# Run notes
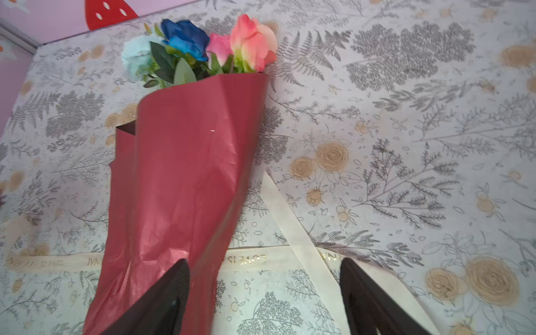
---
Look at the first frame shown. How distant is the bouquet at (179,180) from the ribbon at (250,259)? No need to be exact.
125 mm
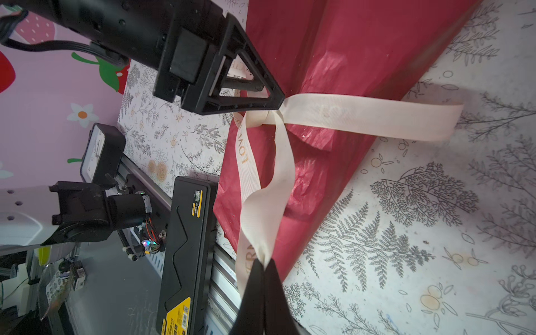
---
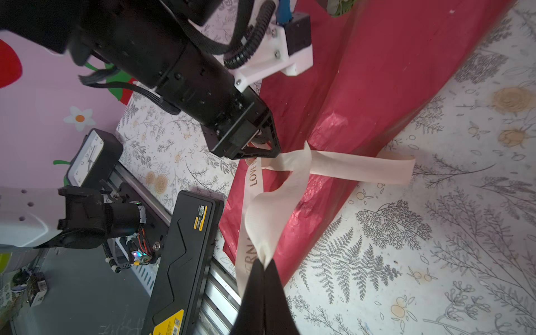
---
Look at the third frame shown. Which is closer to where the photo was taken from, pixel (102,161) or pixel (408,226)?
pixel (408,226)
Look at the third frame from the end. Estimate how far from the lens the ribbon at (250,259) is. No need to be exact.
232 mm
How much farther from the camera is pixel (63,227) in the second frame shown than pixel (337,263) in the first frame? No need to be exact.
54 mm
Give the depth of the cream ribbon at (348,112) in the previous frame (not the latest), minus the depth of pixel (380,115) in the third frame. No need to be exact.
-42 mm
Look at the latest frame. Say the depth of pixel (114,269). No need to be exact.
392 mm
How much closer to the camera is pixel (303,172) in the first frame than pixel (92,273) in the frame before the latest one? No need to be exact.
293 mm
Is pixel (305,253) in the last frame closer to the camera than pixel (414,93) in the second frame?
nope
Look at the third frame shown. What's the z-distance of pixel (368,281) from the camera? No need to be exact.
225 mm
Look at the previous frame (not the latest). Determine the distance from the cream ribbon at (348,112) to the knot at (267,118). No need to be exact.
84 mm
